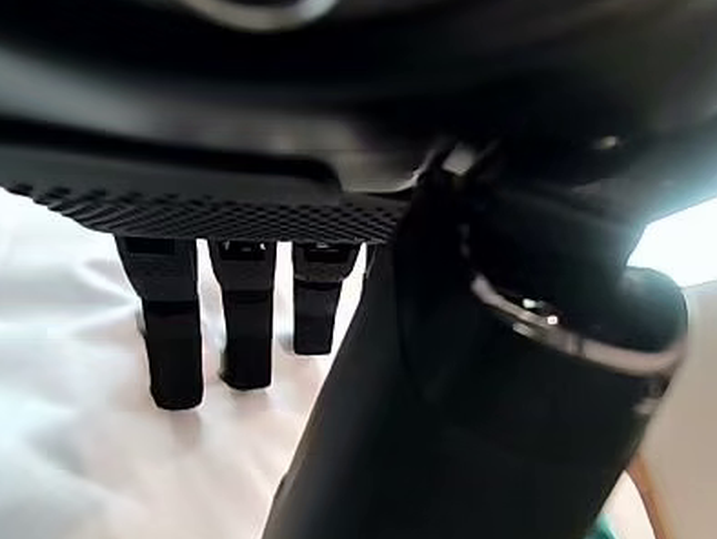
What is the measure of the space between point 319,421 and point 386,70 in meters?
0.039

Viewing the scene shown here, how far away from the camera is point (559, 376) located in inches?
2.07

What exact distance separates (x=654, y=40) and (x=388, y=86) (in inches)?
0.95

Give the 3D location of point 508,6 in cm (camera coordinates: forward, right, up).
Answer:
(5.5, 1.3, 2.3)

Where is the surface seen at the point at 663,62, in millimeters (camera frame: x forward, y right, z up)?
(57, 28, 18)

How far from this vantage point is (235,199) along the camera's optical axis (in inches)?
2.67

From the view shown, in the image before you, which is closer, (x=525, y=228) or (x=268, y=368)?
(x=525, y=228)

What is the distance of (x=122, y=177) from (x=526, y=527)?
56 mm

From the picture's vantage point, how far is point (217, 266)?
0.505 feet

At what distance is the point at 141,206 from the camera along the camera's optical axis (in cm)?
7.0

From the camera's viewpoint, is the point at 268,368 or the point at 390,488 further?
the point at 268,368

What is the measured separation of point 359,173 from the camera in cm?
6.3

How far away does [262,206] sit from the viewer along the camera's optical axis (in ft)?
0.250

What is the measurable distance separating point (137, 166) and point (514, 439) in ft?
0.154

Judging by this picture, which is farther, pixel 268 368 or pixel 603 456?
pixel 268 368

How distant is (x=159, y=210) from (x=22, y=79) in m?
0.023

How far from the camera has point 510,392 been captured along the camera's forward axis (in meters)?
0.053

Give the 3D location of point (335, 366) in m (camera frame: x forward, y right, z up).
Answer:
(0.065, -0.003, -0.012)

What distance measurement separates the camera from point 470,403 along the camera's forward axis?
54mm

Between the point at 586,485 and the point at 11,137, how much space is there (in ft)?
0.217

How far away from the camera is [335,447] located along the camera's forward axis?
6.0 centimetres
